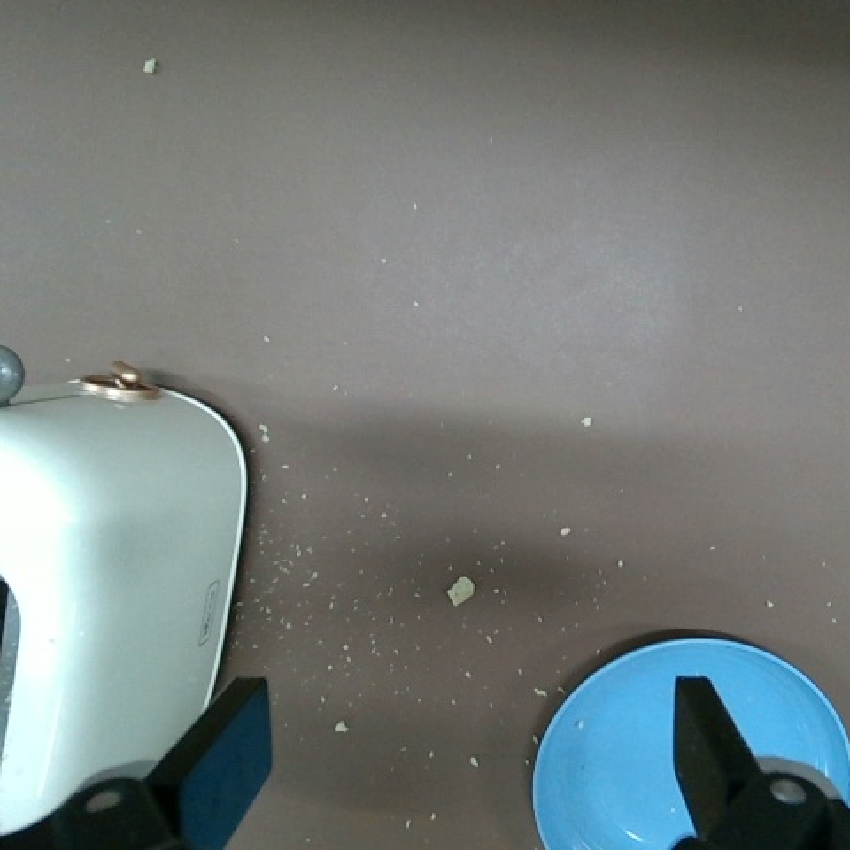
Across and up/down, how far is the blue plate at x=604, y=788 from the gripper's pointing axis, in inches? Right by 2.6 inches and down by 7.5 inches.
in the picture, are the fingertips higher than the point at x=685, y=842 Yes.
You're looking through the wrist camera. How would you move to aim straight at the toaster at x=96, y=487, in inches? Left by 6.4 inches and up by 1.1 inches.
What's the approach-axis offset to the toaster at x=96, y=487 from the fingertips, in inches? 4.7 inches.
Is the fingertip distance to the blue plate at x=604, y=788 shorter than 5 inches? No.
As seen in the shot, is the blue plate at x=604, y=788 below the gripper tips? Yes.
